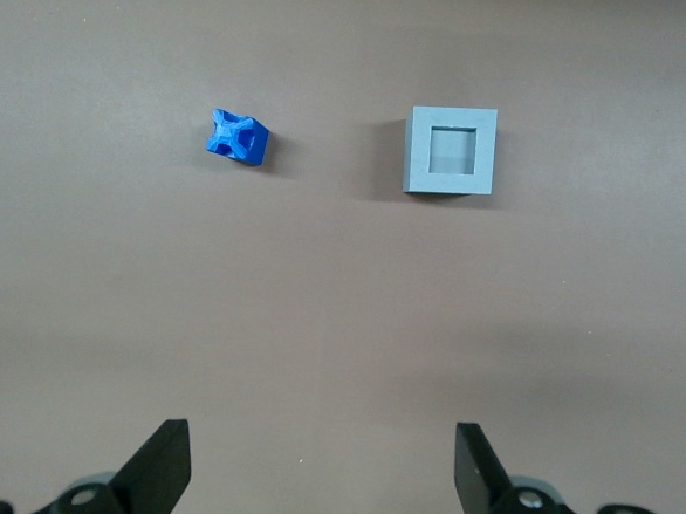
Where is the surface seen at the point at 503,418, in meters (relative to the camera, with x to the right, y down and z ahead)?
(0.219, 0.219, 0.598)

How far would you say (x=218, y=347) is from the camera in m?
0.594

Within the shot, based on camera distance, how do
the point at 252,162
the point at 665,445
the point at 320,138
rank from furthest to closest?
the point at 665,445 > the point at 320,138 > the point at 252,162

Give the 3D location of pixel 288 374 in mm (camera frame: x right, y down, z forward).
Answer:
(-72, 155, 596)

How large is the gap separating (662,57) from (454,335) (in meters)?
0.430

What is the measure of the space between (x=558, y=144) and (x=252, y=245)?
0.407m

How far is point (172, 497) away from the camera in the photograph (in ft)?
0.414

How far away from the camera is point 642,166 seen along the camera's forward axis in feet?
1.832

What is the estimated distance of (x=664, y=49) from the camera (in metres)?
0.541

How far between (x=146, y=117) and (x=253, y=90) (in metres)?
0.135

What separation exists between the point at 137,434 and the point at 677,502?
757mm

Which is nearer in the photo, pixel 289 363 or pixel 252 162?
pixel 252 162

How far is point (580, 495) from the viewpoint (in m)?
0.608

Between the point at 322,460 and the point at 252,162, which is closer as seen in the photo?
the point at 252,162

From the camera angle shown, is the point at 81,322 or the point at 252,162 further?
the point at 81,322

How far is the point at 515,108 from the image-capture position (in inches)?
21.77

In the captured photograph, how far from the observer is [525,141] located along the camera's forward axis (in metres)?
0.557

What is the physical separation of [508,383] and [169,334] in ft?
1.488

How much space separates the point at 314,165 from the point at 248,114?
10.1 centimetres

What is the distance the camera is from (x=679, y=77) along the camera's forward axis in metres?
0.545

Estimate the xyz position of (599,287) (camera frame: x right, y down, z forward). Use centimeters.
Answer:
(33.7, 4.0, 57.6)

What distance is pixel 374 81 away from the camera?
0.552 metres

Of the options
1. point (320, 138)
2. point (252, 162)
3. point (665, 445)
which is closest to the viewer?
point (252, 162)
